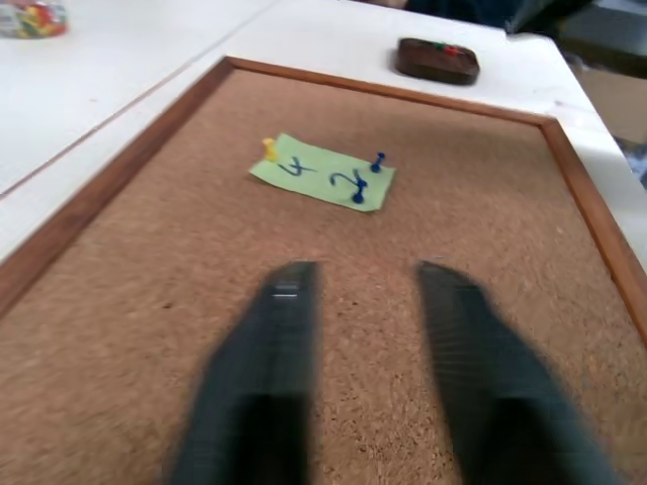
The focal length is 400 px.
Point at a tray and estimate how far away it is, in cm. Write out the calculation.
Pixel: (439, 61)
Endpoints: (397, 54), (479, 70)
Apparent span = √((479 − 397)² + (70 − 54)²) = 84 px
Physical span ≈ 8.8 cm
Depth = focal length × physical span / apparent span = 400 × 8.8 / 84 = 41.9 cm
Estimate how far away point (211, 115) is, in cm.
28.0
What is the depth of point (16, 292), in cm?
15.5
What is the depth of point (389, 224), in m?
0.21
